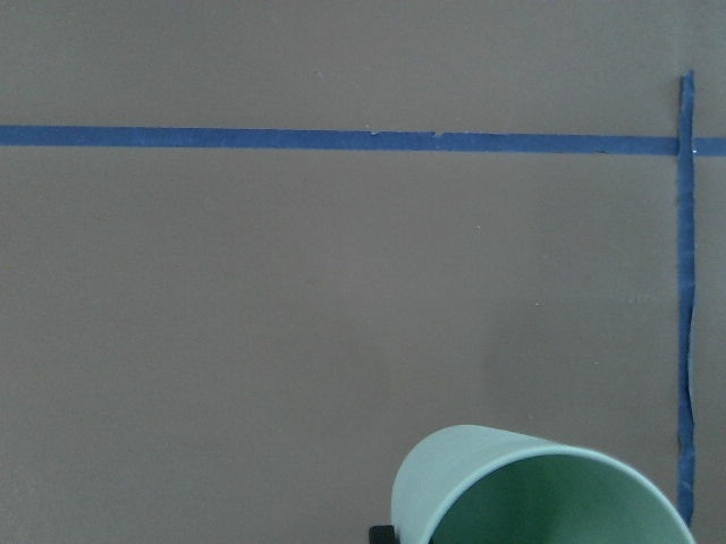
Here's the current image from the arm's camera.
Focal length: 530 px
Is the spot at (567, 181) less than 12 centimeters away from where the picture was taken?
No
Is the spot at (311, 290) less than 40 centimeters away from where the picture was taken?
Yes
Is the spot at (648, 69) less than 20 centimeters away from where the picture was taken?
No
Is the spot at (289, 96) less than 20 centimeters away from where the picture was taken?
No
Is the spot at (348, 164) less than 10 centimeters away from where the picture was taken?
No
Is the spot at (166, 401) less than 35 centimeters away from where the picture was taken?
Yes
